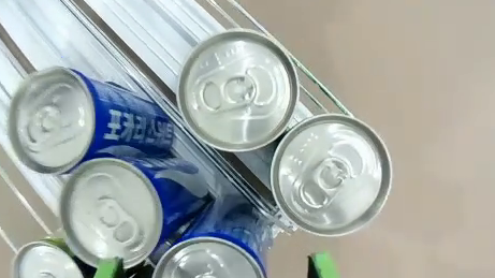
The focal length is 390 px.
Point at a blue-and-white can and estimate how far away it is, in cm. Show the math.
Pixel: (69, 117)
Edge pixels: (82, 75), (96, 156)
Apparent size = √((96 - 82)² + (156 - 75)²) = 82 px
Actual size ≈ 3.9 cm
Depth = focal length · actual size / apparent size = 390 · 3.9 / 82 = 18.5 cm
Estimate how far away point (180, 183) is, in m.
0.212
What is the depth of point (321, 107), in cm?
29.4
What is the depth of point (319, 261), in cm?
13.9
